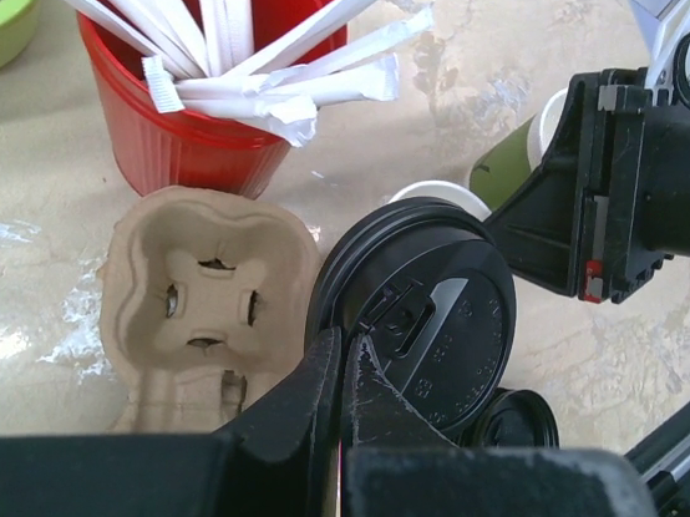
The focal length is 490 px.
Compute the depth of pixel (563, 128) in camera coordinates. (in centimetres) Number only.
21.2
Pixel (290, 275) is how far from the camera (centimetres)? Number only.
27.1
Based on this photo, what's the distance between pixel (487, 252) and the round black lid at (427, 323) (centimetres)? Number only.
3.1
